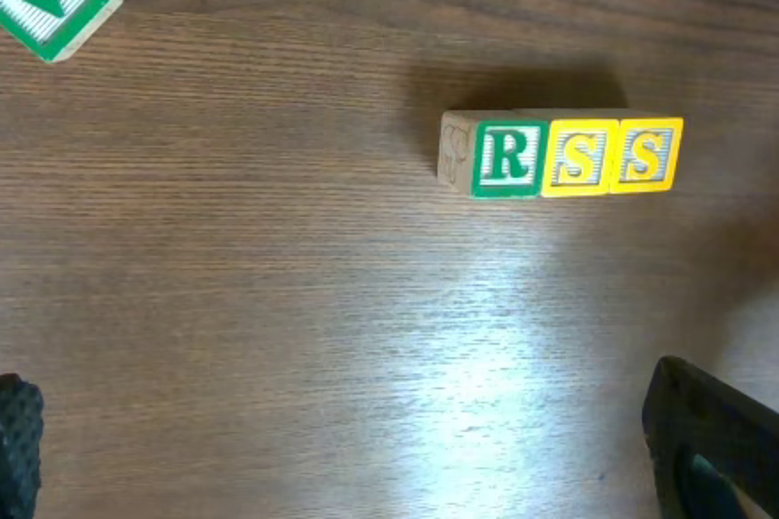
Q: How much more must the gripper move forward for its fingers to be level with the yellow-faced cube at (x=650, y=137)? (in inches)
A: 5.8
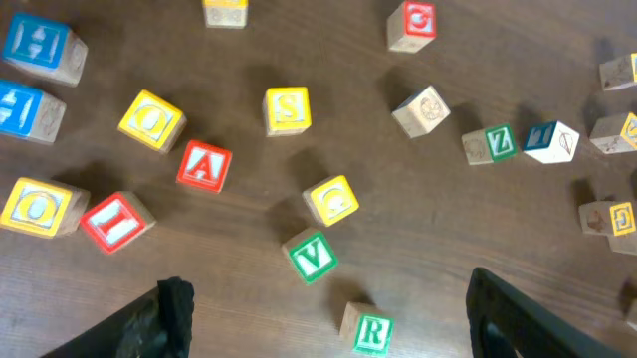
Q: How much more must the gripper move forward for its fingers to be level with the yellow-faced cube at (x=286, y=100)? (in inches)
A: 6.9
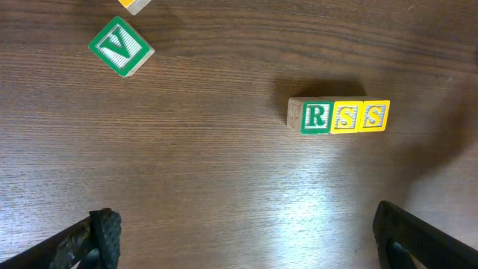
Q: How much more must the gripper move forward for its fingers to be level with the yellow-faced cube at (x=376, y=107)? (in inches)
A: 5.8
